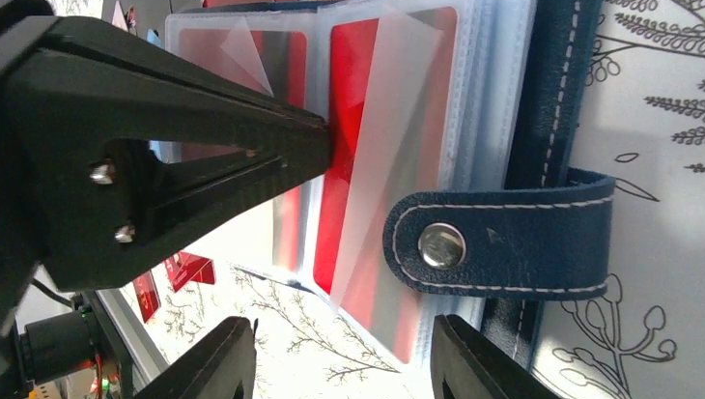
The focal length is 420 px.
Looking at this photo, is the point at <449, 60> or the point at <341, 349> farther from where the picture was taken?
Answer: point at <341, 349>
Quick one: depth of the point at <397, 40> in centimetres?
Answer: 10.0
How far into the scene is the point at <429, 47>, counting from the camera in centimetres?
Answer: 9.2
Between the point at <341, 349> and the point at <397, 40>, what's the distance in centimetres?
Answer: 11.1
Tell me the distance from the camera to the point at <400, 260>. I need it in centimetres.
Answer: 8.9
